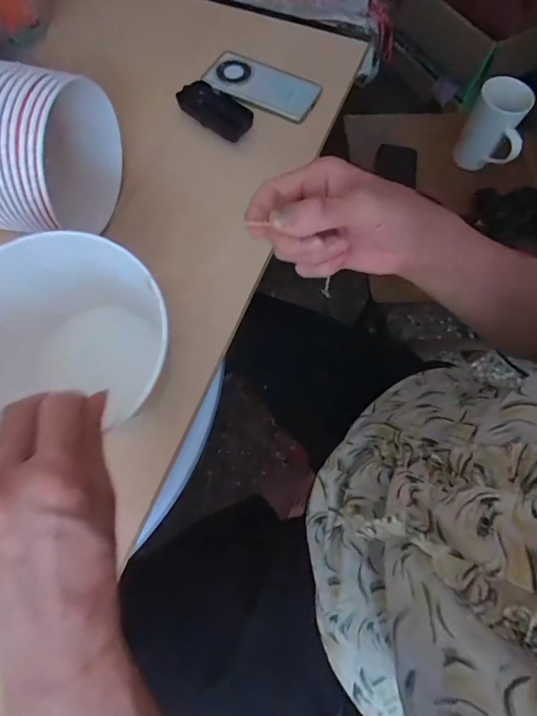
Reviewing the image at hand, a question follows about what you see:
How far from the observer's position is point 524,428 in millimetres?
270

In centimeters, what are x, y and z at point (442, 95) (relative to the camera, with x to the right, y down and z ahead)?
(59.5, -90.2, 132.0)

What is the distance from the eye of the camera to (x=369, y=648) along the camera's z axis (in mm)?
392

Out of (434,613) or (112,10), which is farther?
(112,10)

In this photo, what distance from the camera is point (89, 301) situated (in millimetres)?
351

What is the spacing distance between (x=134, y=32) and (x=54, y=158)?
0.45m

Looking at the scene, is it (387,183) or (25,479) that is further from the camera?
(387,183)

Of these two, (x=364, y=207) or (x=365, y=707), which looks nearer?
(x=364, y=207)

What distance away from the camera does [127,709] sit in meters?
0.22

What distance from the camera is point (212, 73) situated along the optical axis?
565 mm

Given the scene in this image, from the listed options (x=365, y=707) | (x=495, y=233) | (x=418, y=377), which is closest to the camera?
(x=365, y=707)

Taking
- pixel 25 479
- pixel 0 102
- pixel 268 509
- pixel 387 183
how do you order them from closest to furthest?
1. pixel 25 479
2. pixel 387 183
3. pixel 0 102
4. pixel 268 509

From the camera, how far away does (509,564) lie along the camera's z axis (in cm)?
23.5

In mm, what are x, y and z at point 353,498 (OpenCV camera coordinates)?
(77, 124, 391)

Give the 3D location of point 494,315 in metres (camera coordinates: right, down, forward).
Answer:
(0.199, -0.040, 0.364)

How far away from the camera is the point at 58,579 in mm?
206

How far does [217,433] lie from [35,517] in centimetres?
87.0

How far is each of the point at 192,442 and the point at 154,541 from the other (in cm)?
12.5

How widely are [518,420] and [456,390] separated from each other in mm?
185

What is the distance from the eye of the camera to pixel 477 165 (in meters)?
0.76

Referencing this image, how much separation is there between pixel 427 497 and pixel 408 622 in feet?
0.28

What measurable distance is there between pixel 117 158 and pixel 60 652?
47.5 cm

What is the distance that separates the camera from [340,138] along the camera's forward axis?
30.11 inches
